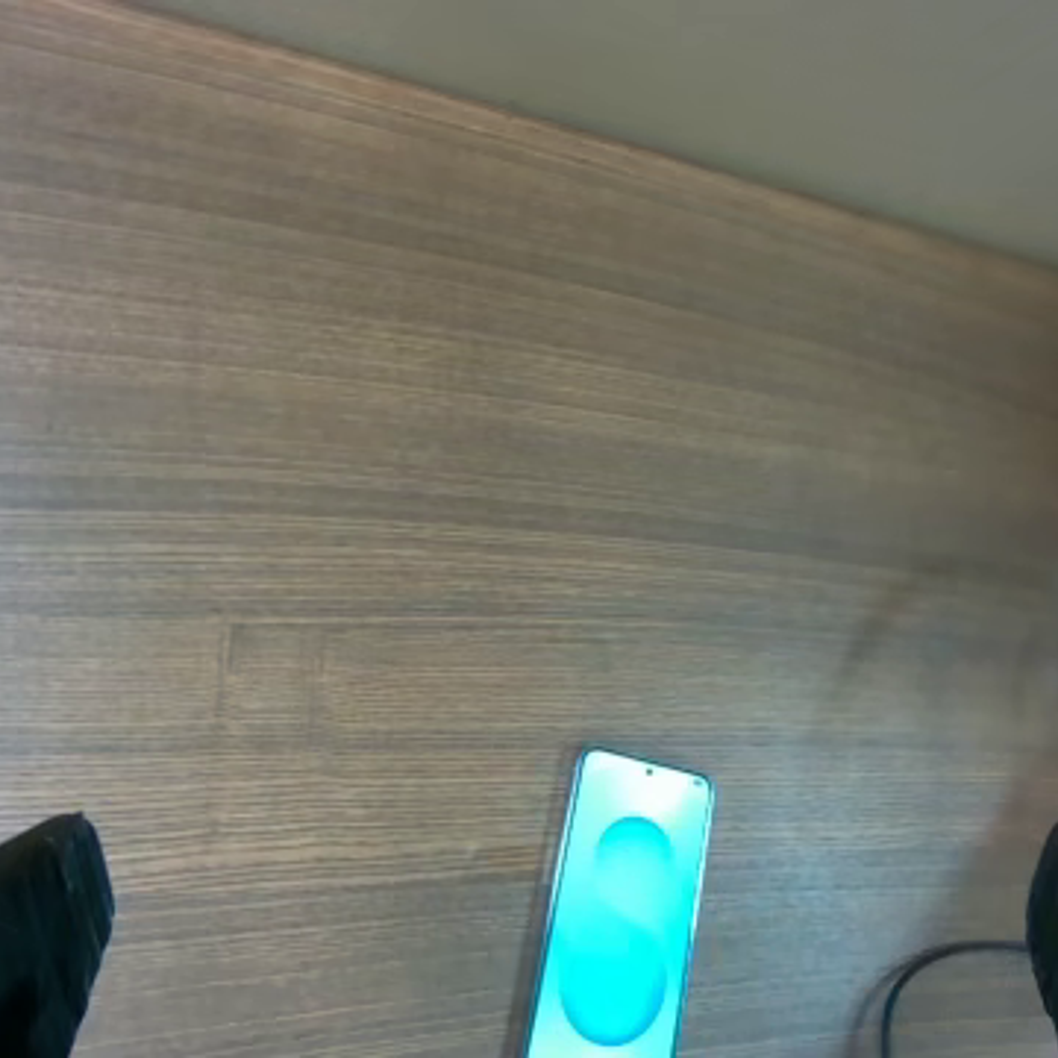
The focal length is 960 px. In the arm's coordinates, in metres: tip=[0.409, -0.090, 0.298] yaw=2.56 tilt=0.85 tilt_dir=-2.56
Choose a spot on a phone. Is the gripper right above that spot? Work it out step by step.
Phone: pixel (630, 862)
Where the gripper would land: (247, 840)
Gap right in the picture ~ 0.162 m
Gap up in the picture ~ -0.008 m
Picture right, in the arm's axes = (cos(yaw), sin(yaw)) = (cos(2.56), sin(2.56)) = (-0.836, 0.549)
Picture up, in the arm's axes = (-sin(yaw), cos(yaw)) = (-0.549, -0.836)
Move = gap right * picture right + gap up * picture up = 0.162 * (-0.836, 0.549) + (-0.008) * (-0.549, -0.836) = (-0.131, 0.096) m
Goal = tip + move = (0.409, -0.090) + (-0.131, 0.096) = (0.278, 0.006) m
Distance to move = sqrt((-0.131)**2 + 0.096**2) = 0.162 m
Lined up (within 0.02 m)? 0.162 >= 0.02, so no
